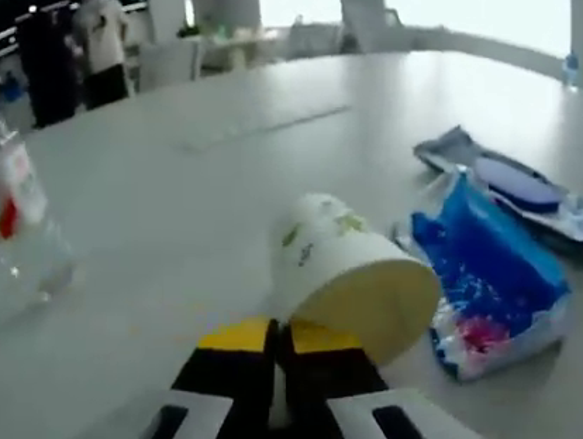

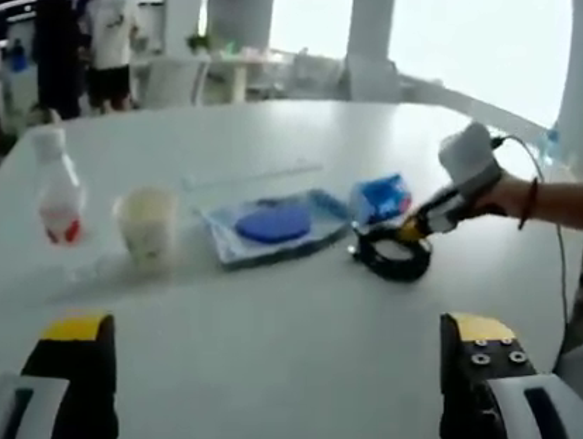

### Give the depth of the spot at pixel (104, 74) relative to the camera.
187.9 cm

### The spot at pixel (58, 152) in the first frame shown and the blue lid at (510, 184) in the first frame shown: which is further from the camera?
The spot at pixel (58, 152) in the first frame shown

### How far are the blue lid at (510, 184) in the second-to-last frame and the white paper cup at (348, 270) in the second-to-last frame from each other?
24.2 cm

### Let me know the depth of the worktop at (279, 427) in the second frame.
19.5 cm

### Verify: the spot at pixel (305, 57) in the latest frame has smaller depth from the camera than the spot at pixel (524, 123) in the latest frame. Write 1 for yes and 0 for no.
0

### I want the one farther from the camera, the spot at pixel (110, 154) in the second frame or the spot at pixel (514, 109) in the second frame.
The spot at pixel (514, 109) in the second frame

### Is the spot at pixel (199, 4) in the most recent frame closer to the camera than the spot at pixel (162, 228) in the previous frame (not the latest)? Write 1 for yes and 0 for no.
0

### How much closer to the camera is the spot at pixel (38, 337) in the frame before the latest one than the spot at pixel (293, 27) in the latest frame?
340.8 cm

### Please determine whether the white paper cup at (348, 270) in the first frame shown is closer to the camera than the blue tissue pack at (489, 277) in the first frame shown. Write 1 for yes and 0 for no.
1

